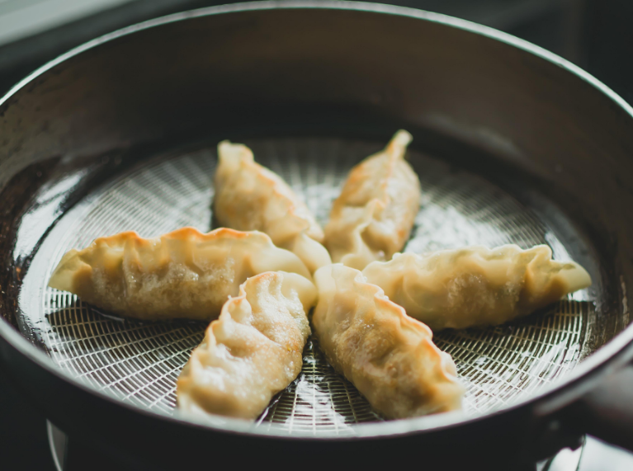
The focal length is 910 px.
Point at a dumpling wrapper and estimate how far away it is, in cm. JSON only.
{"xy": [170, 272], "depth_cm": 30.7}
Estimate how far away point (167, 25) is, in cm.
37.1
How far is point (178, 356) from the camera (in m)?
0.295
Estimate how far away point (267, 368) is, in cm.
27.7
